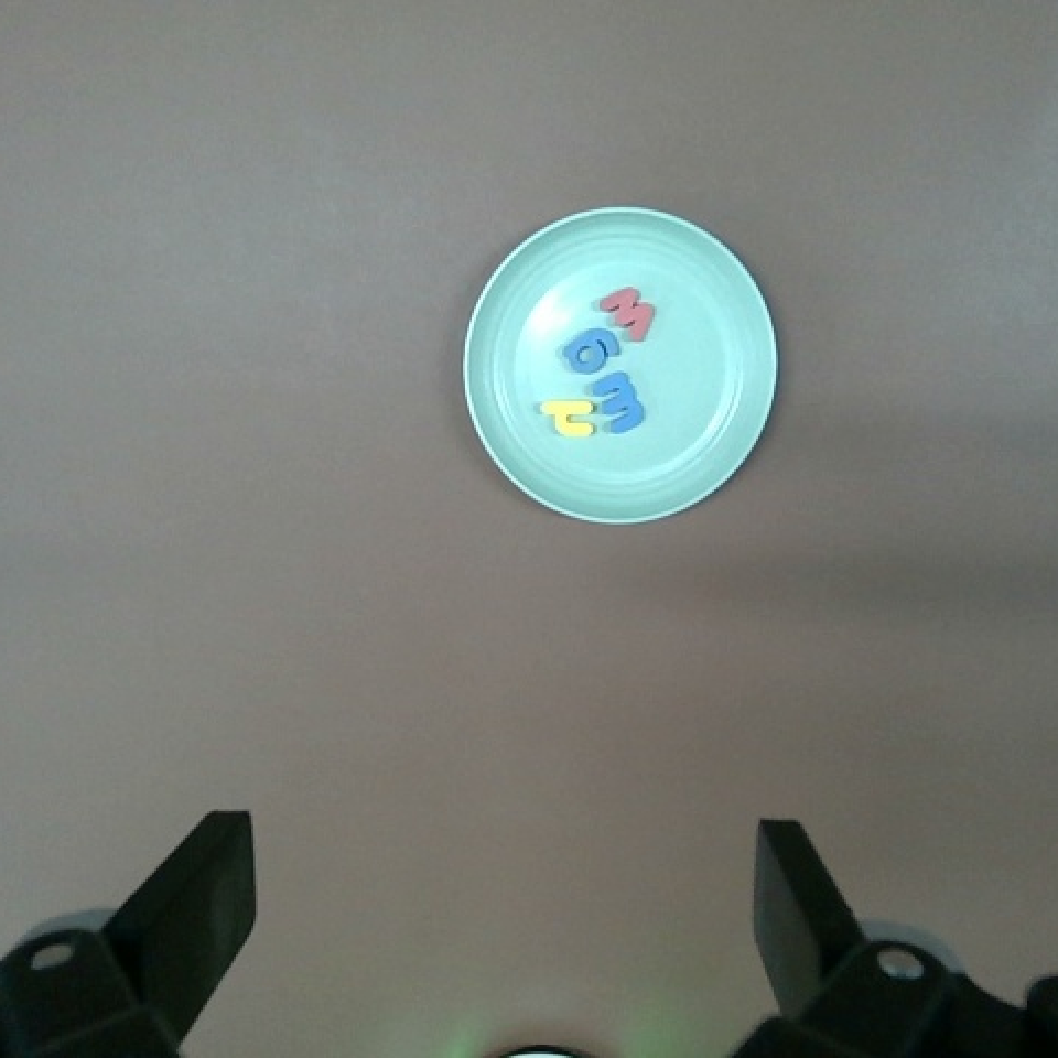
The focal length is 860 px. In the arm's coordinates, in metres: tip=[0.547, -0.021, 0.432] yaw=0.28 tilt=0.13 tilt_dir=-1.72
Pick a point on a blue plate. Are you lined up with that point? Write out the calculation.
Blue plate: at (620, 342)
Where the gripper would land: (578, 503)
Error right in the picture ≈ 0.029 m
Error up in the picture ≈ 0.105 m
Picture right, in the arm's axes = (cos(yaw), sin(yaw)) = (cos(0.28), sin(0.28)) = (0.961, 0.276)
Picture up, in the arm's axes = (-sin(yaw), cos(yaw)) = (-0.276, 0.961)
Move = error right * picture right + error up * picture up = 0.029 * (0.961, 0.276) + 0.105 * (-0.276, 0.961) = (-0.001, 0.109) m
Goal = tip + move = (0.547, -0.021) + (-0.001, 0.109) = (0.546, 0.088) m
Distance to move = sqrt((-0.001)^2 + 0.109^2) = 0.109 m
Lined up (within 0.02 m)? 0.109 >= 0.02, so no
